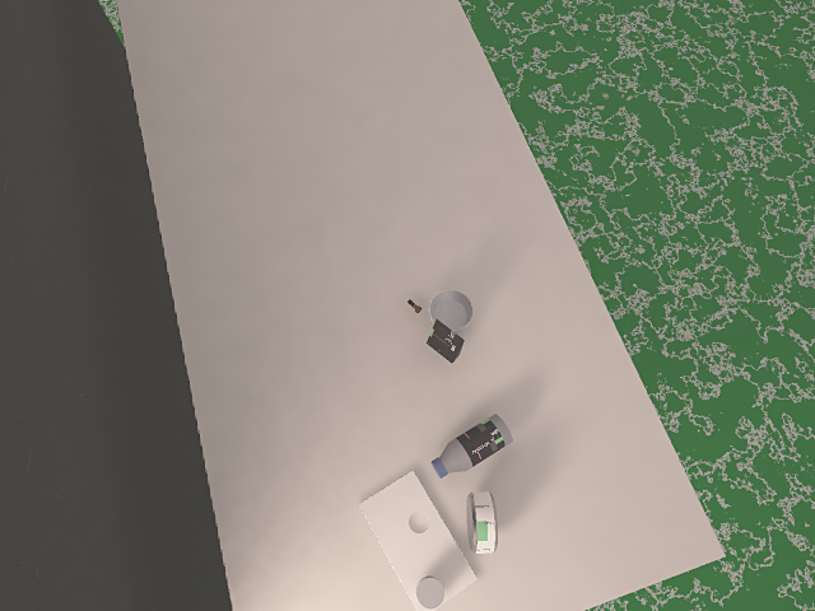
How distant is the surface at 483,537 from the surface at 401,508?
141 mm
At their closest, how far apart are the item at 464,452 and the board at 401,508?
29 mm
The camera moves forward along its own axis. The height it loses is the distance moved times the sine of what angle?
68 degrees
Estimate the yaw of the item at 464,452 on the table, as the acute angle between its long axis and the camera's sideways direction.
31 degrees
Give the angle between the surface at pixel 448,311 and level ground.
0 degrees
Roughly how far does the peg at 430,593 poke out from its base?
38 mm
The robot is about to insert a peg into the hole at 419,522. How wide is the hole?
31 mm
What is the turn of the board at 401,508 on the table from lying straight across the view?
59 degrees
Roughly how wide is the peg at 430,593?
39 mm
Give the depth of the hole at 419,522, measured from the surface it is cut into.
7 mm
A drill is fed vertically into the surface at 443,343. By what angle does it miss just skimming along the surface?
14 degrees
